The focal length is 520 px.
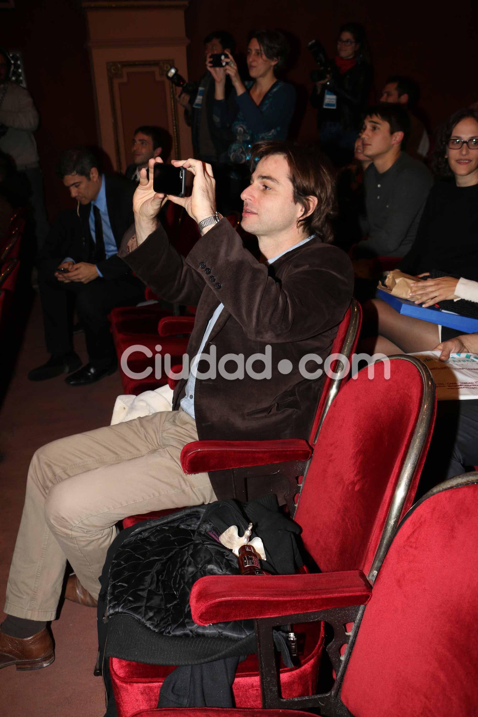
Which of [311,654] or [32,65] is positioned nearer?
[311,654]

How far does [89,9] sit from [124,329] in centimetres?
345

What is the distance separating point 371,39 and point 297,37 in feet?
2.34

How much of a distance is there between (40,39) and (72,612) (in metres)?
5.35

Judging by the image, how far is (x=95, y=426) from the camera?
2.69 metres

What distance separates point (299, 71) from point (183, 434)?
15.0 ft

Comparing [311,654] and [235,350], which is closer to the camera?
[311,654]

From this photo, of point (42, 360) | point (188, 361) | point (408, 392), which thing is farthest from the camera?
point (42, 360)

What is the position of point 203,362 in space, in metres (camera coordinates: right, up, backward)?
(-0.09, -0.01, -1.38)

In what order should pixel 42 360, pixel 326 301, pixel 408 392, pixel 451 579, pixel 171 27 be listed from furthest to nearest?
pixel 171 27, pixel 42 360, pixel 326 301, pixel 408 392, pixel 451 579

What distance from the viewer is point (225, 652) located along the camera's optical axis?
3.06 feet

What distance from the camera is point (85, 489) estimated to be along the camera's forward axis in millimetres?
1271

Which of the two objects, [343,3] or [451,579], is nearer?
[451,579]

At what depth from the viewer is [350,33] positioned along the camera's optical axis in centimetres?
350

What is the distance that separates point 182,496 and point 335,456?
431 mm

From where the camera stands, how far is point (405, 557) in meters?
0.80

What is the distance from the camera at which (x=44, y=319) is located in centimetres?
330

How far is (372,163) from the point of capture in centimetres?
310

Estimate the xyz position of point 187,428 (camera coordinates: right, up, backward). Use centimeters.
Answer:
(-14, -19, -143)

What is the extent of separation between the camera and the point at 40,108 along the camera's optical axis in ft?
17.1

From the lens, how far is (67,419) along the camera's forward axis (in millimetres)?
2764

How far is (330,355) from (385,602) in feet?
2.05

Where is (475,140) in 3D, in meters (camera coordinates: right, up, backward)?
(0.95, 0.88, -2.11)
